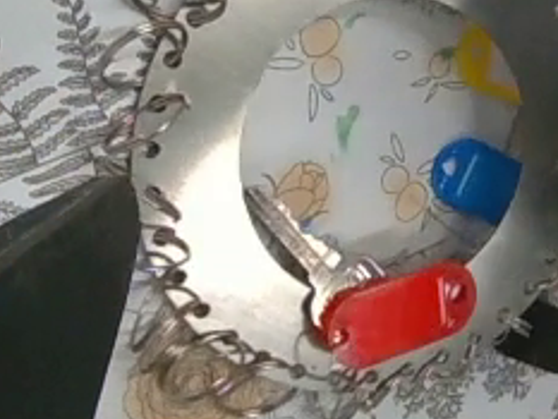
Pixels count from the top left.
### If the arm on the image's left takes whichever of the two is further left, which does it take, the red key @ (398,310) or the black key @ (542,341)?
the red key

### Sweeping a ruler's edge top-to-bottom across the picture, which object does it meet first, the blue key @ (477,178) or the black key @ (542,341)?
the blue key

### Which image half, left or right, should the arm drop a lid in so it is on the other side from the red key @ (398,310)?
left

